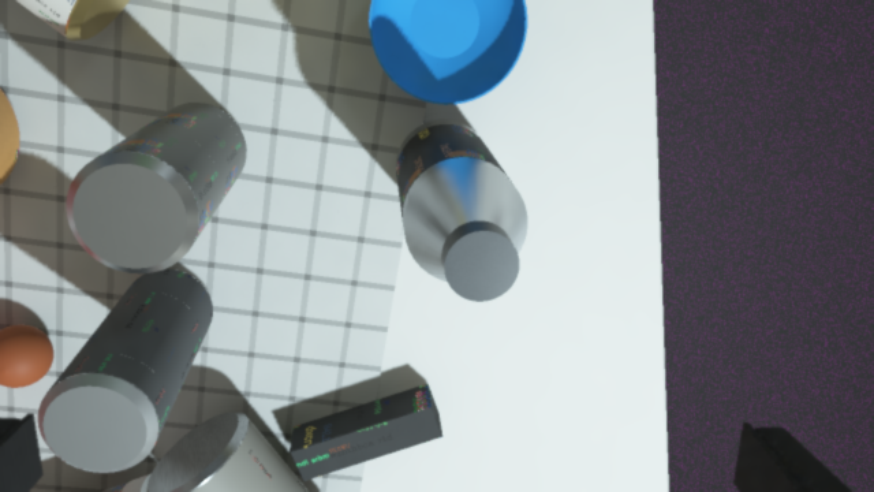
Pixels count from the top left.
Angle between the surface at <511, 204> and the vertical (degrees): 26
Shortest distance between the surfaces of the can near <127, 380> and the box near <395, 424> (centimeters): 8.9
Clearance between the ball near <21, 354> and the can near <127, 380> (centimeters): 4.5
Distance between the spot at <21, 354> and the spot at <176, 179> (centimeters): 20.6
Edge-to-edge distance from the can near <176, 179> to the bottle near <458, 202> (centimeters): 8.7
